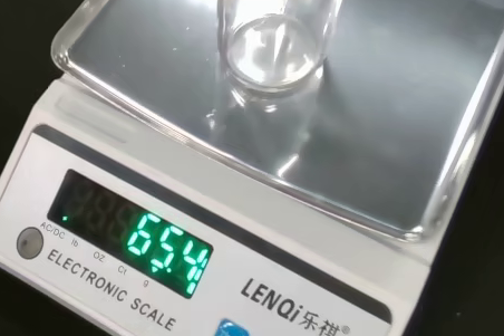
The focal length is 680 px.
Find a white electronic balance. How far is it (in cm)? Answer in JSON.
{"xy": [204, 217], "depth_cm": 29.7}
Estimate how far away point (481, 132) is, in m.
0.29
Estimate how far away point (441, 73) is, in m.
0.31
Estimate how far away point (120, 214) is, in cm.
30.8
